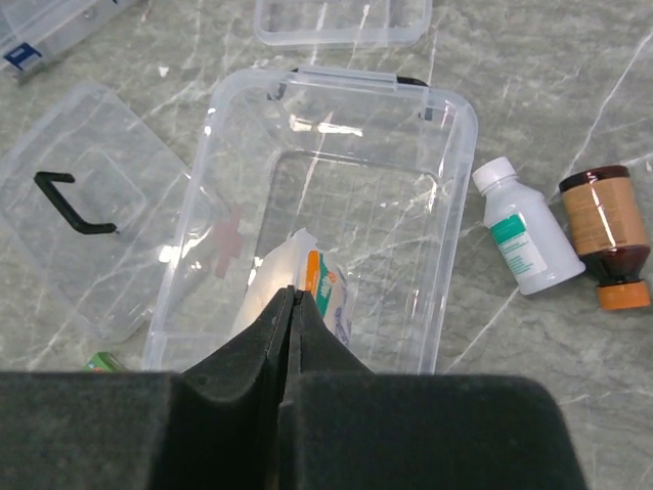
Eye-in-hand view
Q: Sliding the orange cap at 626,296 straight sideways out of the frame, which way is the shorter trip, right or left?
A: right
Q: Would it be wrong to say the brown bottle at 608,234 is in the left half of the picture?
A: yes
